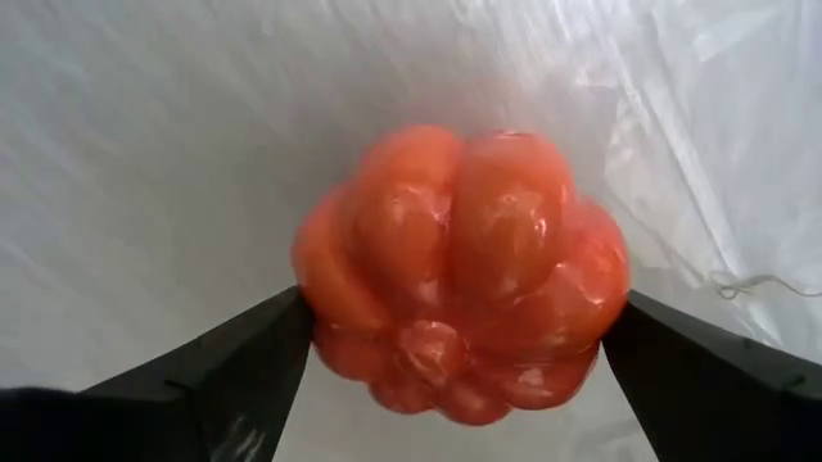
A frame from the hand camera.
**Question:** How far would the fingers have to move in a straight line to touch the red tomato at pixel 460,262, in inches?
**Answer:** 1.2 in

